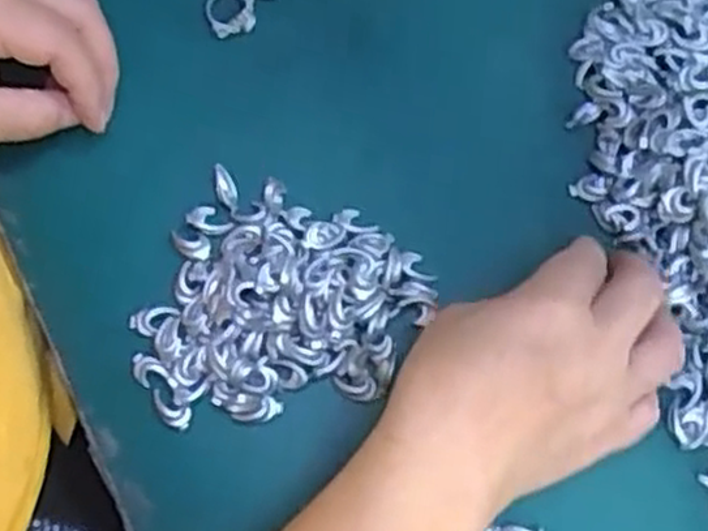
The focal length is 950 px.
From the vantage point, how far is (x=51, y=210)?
412 mm

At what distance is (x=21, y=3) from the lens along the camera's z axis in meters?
0.383

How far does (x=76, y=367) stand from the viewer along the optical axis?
1.324 ft

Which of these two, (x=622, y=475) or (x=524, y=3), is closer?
(x=622, y=475)

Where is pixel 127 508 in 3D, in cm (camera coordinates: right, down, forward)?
(-9.3, 9.9, 38.9)

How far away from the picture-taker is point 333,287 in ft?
1.318

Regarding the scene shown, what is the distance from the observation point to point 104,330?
40.6 cm

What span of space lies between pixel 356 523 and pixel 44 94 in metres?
0.219

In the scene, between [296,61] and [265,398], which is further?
[296,61]

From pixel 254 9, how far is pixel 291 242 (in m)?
0.115

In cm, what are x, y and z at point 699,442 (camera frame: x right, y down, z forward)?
(14.7, 7.5, 40.7)

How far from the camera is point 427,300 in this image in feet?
1.361

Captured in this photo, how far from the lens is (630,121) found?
426 millimetres

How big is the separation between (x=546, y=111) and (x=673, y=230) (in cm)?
8.2

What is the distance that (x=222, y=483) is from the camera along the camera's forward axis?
1.303ft

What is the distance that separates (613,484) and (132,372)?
0.208m

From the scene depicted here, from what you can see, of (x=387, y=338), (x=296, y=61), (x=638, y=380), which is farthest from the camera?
(x=296, y=61)

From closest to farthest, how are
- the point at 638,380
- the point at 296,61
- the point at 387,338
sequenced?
the point at 638,380
the point at 387,338
the point at 296,61

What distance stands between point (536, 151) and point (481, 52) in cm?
5.6

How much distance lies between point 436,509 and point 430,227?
145 millimetres

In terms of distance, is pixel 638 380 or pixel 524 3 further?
pixel 524 3

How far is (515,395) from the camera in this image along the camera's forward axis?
0.343 m

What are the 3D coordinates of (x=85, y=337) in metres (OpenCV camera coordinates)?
(-0.115, 0.031, 0.406)
